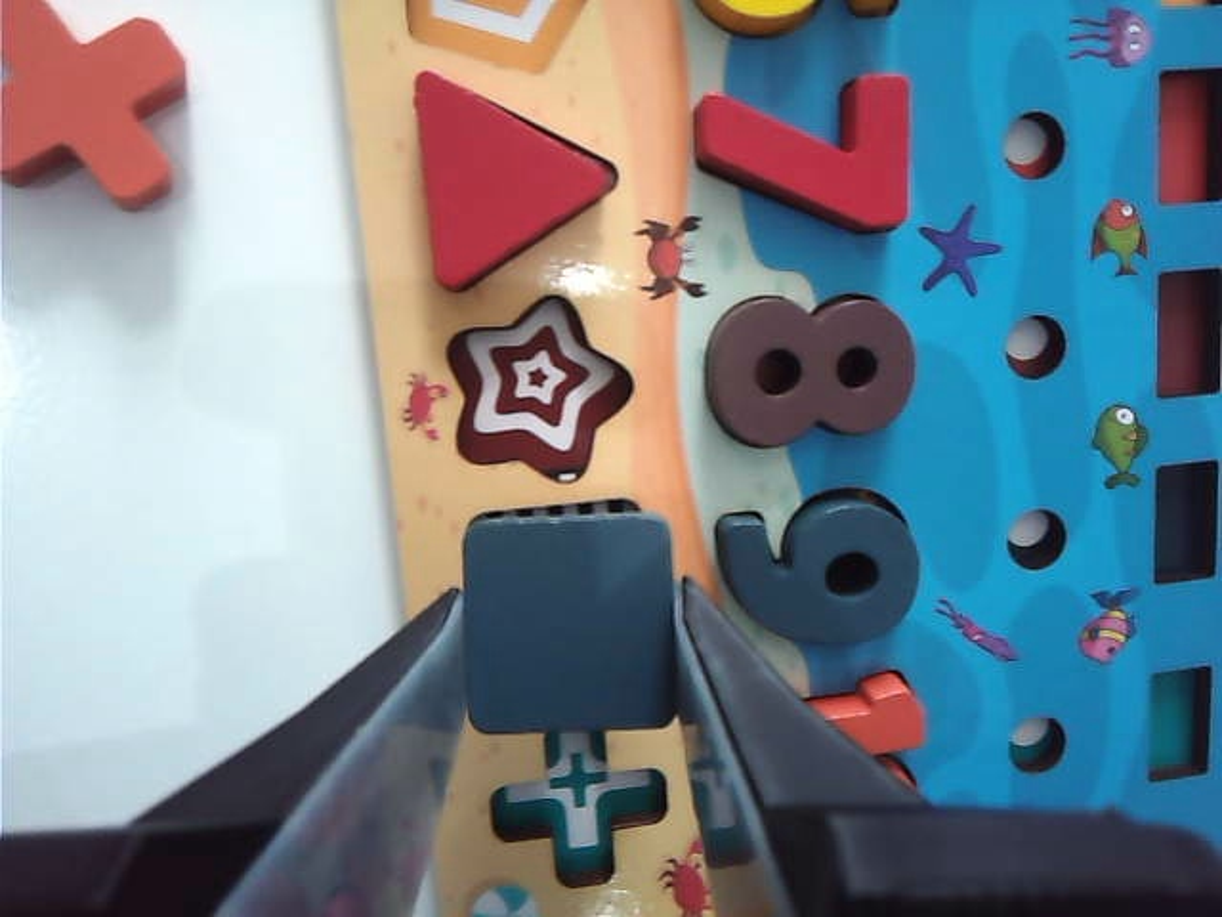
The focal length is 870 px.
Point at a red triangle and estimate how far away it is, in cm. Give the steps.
Position in the image: (506, 180)
Endpoints: (439, 281), (521, 119)
Apparent size = √((521 − 439)² + (281 − 119)²) = 182 px
True size ≈ 3.0 cm
Distance = focal length × true size / apparent size = 870 × 3.0 / 182 = 14.3 cm
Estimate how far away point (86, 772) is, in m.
0.153
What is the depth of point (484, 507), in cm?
16.3
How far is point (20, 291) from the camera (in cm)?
13.9
